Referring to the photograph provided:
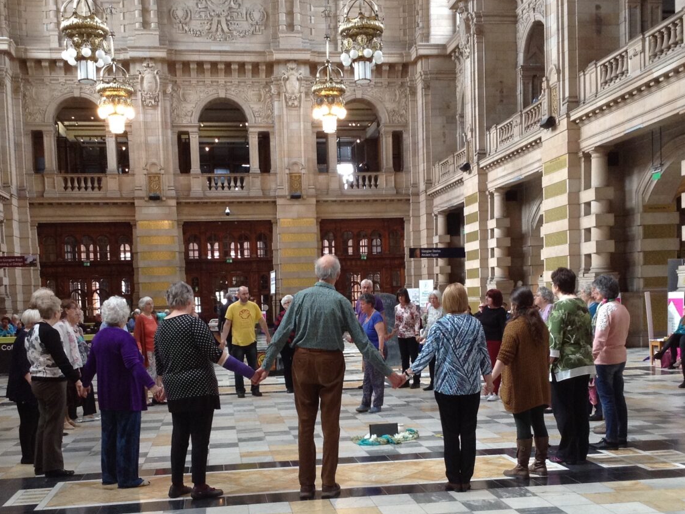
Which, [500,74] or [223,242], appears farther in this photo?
[223,242]

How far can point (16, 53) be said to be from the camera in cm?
2600

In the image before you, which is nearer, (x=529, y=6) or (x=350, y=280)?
(x=529, y=6)

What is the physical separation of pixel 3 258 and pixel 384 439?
54.9 feet

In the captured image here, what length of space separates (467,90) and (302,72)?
7189 mm

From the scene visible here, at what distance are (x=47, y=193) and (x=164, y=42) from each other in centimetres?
681

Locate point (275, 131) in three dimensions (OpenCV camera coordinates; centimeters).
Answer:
(-246, -460, 2743)

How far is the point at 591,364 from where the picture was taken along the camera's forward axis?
6.32m

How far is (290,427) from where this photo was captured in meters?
8.77

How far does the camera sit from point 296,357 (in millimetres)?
5627

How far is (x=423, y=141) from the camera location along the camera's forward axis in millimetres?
27258

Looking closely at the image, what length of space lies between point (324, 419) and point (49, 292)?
2.93m

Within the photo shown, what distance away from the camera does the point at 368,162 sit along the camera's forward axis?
3295cm

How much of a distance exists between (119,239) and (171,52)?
7053 mm

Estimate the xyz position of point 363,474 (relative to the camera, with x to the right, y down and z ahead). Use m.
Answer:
(0.17, 1.84, 6.29)

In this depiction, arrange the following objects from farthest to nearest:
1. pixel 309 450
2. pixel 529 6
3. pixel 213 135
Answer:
pixel 213 135 → pixel 529 6 → pixel 309 450

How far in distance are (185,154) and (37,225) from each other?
632cm

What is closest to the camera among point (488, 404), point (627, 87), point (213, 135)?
point (488, 404)

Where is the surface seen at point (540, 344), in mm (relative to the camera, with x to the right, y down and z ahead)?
(1570, 693, 5866)

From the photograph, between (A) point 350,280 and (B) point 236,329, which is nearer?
(B) point 236,329

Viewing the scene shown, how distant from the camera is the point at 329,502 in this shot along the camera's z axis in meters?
5.47

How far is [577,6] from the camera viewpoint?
15983mm

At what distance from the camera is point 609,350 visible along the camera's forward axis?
669 centimetres
